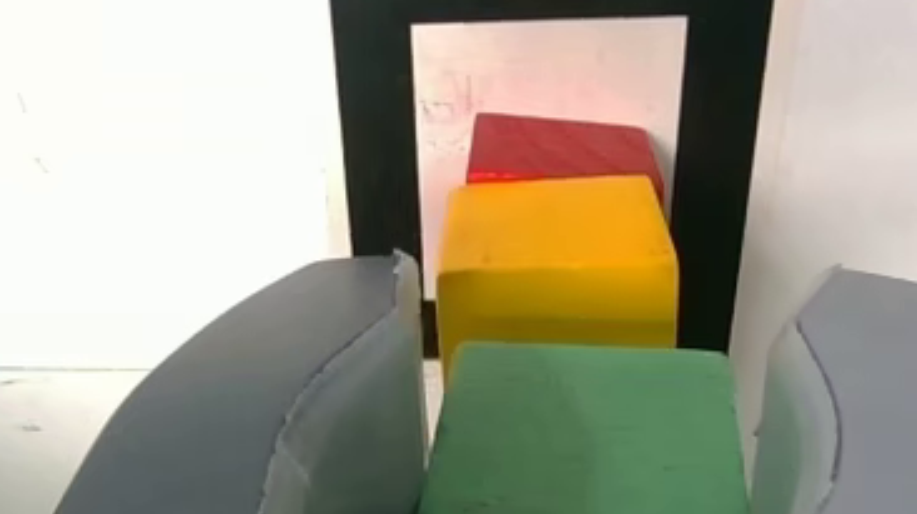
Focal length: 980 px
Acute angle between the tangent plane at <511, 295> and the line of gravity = 81°
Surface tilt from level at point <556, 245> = 87°
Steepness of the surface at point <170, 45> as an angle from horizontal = 0°
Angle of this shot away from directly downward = 25°
